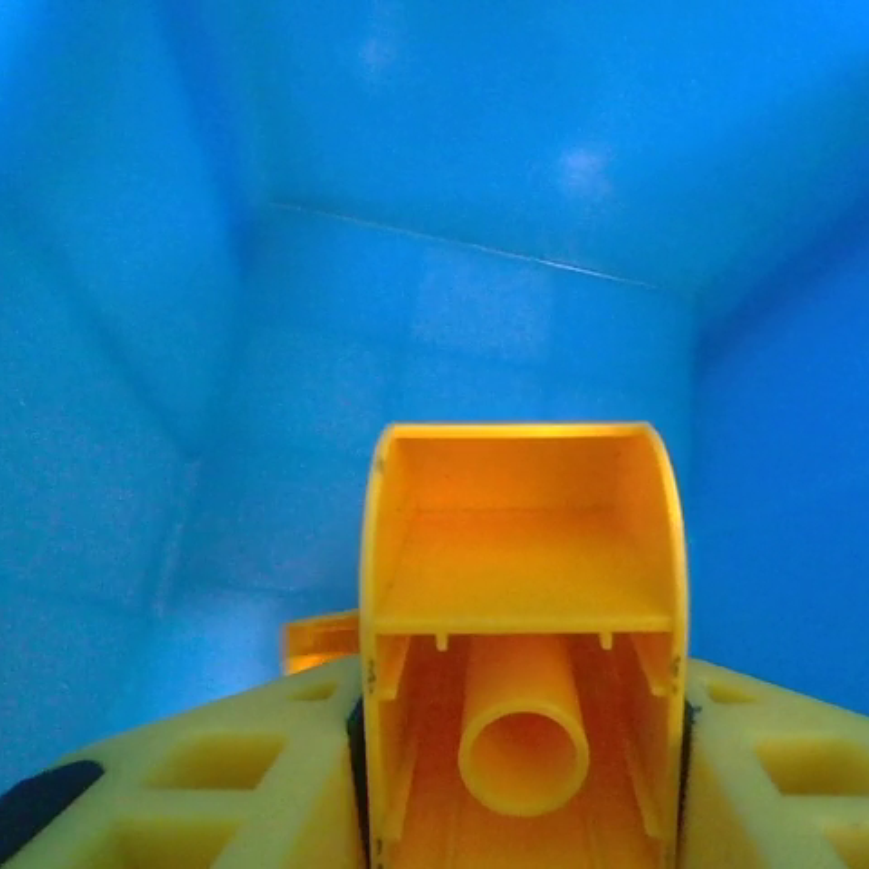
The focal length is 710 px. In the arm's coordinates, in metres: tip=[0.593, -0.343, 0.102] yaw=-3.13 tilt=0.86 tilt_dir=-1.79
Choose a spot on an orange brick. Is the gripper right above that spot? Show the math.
Orange brick: at (518, 598)
Spot straight below the gripper: (520, 692)
Offset right in the picture ≈ -0.006 m
Offset up in the picture ≈ 0.009 m
Picture right, in the arm's axes = (cos(yaw), sin(yaw)) = (cos(-3.13), sin(-3.13)) = (-1.000, -0.012)
Picture up, in the arm's axes = (-sin(yaw), cos(yaw)) = (0.012, -1.000)
Move = offset right · picture right + offset up · picture up = -0.006 · (-1.000, -0.012) + 0.009 · (0.012, -1.000) = (0.006, -0.009) m
Target = tip + move = (0.593, -0.343) + (0.006, -0.009) = (0.599, -0.352) m
Length of the move = √(0.006² + (-0.009)²) = 0.011 m
Lined up (within 0.02 m)? 0.011 < 0.02, so yes
